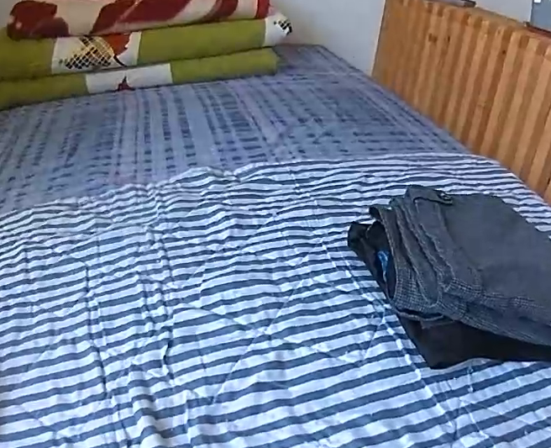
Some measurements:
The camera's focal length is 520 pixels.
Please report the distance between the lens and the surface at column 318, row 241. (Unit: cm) 65.0
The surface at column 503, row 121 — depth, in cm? 95.8
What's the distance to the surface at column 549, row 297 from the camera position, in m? 0.438
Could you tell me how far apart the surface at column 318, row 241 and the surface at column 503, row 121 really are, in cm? 55.0
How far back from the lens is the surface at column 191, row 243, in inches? 25.7
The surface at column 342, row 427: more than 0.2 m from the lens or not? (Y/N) Y
